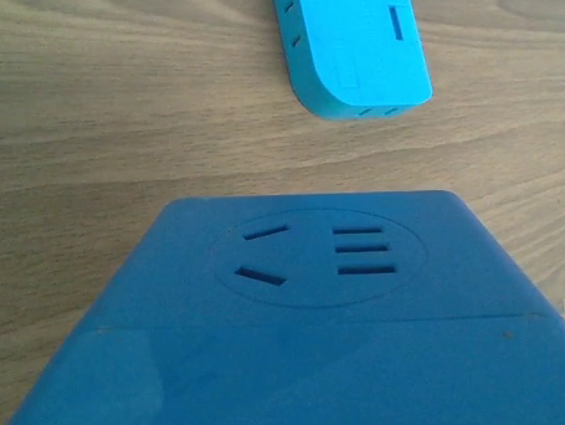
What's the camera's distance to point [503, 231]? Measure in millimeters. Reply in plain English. The distance between the lens and point [503, 231] is 210 mm.
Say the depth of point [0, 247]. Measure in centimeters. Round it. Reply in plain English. In camera coordinates, point [0, 247] has a depth of 12 cm.
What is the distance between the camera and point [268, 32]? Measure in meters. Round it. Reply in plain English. Looking through the camera, point [268, 32] is about 0.17 m away.
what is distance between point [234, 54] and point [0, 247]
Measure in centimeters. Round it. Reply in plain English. A straight line from point [234, 54] to point [0, 247] would be 9 cm long.
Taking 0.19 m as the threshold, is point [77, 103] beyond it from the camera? No.
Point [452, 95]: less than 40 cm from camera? Yes.
